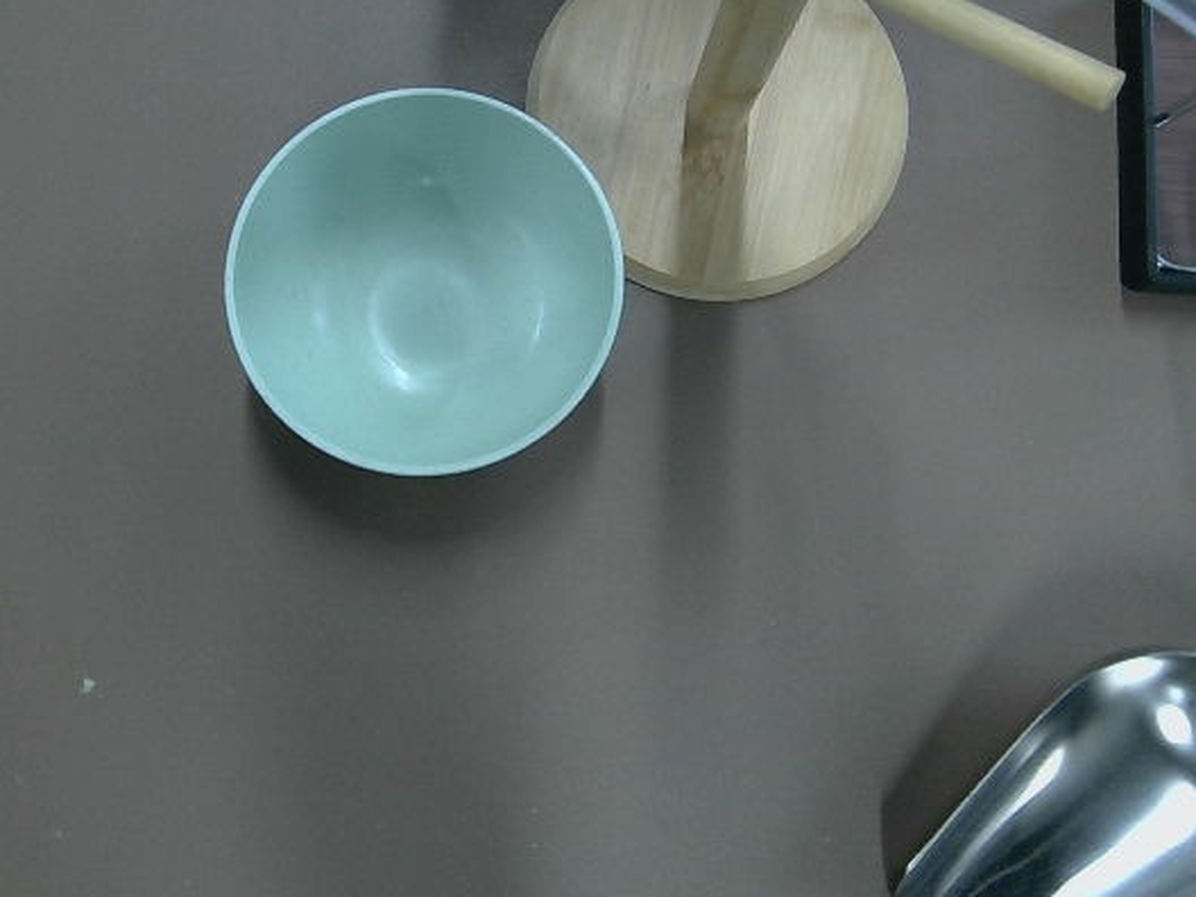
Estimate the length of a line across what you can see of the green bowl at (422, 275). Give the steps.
True span ≈ 13.3 cm
Opposite edges: (225, 282), (621, 282)
Apparent span = 621 - 225 = 396 px
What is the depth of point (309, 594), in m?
0.389
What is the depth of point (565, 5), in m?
0.419
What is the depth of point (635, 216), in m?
0.402
